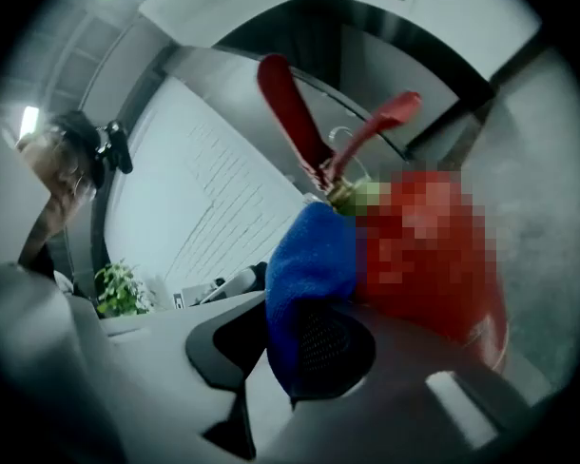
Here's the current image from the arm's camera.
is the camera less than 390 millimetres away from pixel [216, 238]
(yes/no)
no

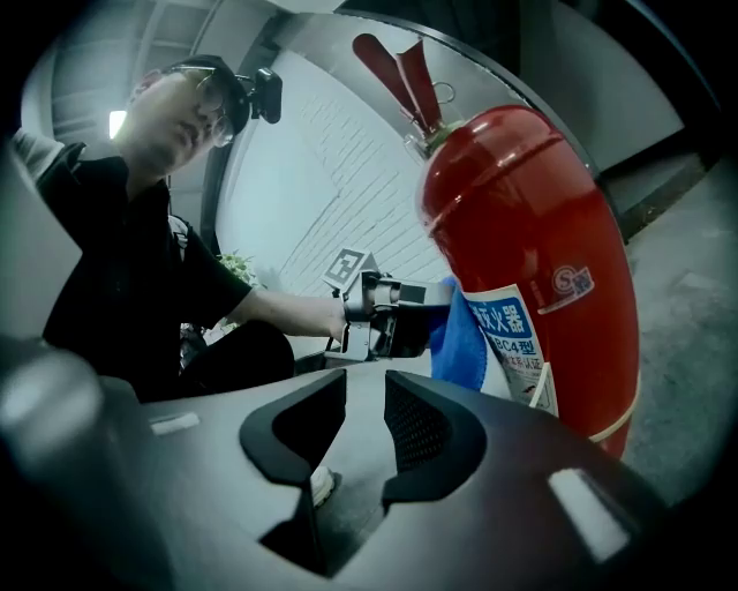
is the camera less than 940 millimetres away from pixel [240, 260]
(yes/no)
no

